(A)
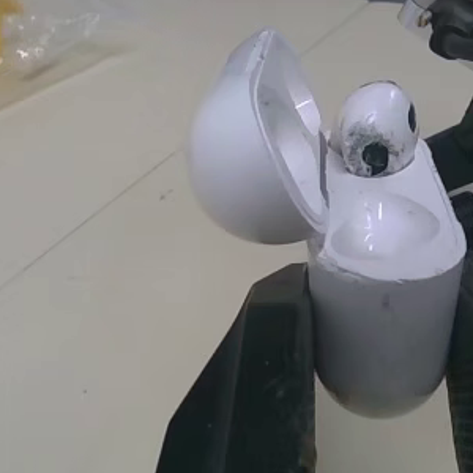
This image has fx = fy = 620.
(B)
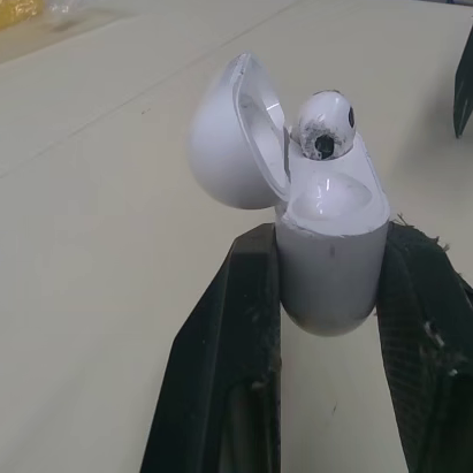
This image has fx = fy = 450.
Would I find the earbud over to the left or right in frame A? right
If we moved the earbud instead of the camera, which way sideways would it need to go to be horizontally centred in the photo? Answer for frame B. left
